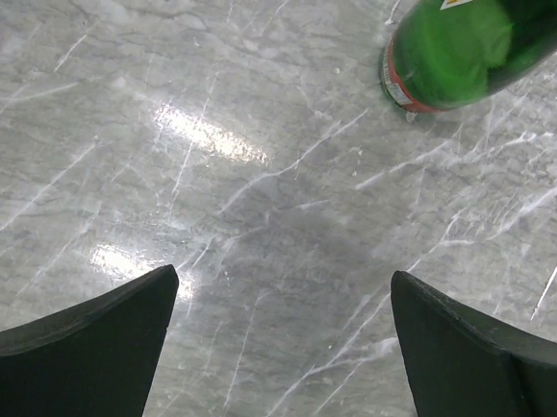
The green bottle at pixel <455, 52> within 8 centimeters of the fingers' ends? no
